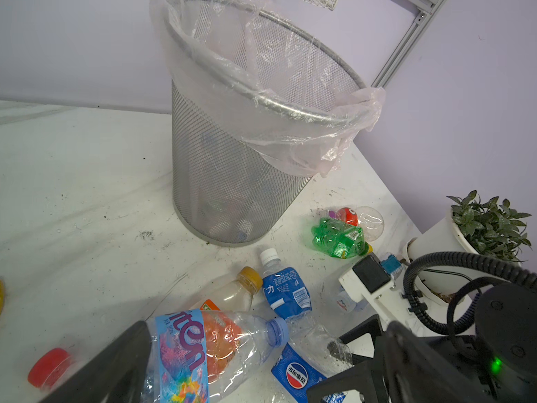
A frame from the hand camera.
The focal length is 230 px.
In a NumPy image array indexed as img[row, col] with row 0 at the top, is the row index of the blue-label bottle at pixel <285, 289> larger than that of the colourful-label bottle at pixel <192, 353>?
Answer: no
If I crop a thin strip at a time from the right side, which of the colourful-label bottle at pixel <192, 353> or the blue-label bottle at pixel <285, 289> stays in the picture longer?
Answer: the colourful-label bottle
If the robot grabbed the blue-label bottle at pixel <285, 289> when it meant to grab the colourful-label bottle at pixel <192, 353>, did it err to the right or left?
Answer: right
